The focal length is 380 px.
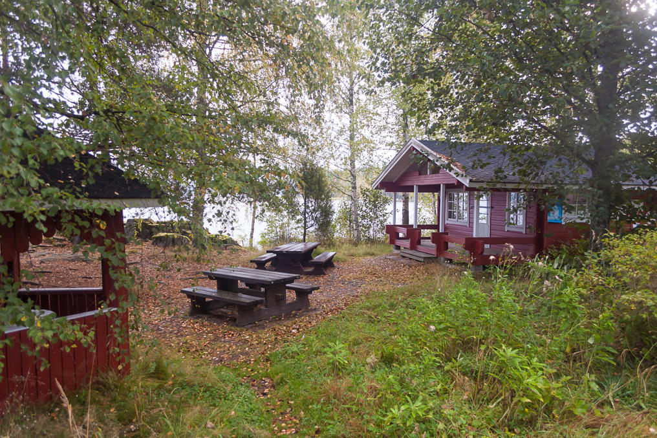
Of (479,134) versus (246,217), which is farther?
(246,217)

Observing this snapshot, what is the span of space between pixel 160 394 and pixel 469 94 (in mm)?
6073

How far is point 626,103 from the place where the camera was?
5.55 meters

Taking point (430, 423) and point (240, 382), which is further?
point (240, 382)

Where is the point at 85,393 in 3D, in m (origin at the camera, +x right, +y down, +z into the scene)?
(-2.33, 1.66, 3.61)

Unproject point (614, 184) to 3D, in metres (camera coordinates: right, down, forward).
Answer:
(4.42, -0.53, 5.84)

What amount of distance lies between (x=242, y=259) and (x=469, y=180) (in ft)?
25.2

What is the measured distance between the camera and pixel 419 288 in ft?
25.6

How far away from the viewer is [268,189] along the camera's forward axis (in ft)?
10.6

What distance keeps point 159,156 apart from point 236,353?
372 cm

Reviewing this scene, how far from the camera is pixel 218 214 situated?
3.19 meters

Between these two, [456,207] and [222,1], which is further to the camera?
[456,207]

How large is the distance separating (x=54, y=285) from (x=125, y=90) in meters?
6.84

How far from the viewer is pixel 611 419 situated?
296cm

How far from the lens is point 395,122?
17.3 metres

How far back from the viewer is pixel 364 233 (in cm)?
1700

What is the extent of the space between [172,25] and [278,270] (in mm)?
8559

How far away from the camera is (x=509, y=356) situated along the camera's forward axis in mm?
3232

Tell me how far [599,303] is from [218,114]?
4509mm

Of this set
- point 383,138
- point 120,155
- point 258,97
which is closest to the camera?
point 120,155

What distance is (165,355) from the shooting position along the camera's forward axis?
4.95 m

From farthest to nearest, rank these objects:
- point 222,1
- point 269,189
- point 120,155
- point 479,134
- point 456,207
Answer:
point 456,207
point 479,134
point 222,1
point 269,189
point 120,155

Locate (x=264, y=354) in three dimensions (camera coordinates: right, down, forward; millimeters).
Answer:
(-935, 1974, 5500)
